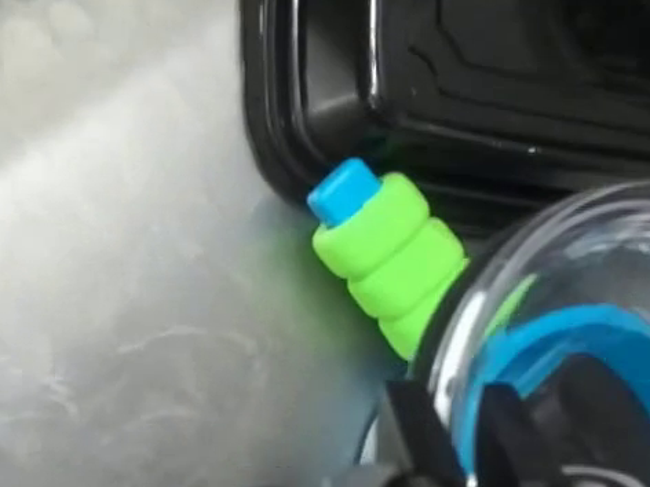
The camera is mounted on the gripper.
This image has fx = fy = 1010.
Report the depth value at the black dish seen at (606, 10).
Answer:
about 33.0 cm
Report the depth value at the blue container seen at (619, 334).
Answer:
about 19.8 cm
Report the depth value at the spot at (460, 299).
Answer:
about 17.7 cm
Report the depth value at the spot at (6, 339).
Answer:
about 29.7 cm
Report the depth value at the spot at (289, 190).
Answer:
about 33.2 cm
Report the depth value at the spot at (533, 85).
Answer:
about 32.2 cm
